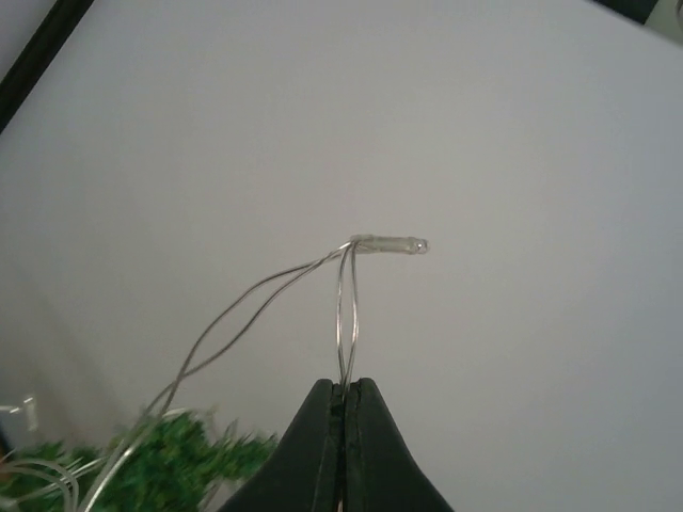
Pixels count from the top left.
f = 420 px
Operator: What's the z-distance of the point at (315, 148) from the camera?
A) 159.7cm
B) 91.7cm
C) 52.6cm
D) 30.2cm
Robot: C
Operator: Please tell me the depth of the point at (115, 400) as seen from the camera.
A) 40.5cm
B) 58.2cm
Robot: B
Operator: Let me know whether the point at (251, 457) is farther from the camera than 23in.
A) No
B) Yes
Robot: A
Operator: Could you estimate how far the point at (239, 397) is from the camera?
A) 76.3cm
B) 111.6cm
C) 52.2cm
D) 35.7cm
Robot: C
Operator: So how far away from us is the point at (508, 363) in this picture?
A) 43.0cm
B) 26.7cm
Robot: A
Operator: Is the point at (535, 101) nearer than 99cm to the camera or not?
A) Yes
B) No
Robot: A
